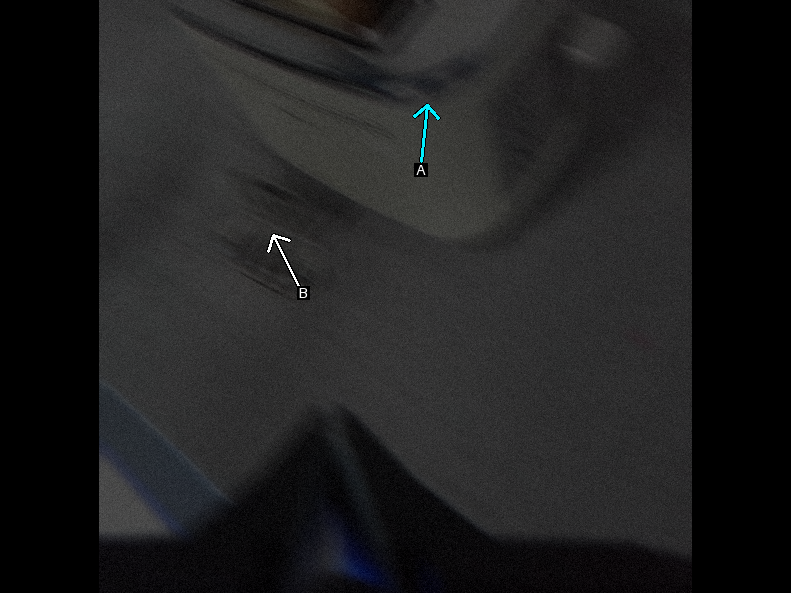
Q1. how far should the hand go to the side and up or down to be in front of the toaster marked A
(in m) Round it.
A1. 0.05 to the right, 0.06 up

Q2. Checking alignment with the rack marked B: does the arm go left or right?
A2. left

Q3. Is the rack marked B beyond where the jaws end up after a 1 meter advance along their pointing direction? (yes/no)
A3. No.

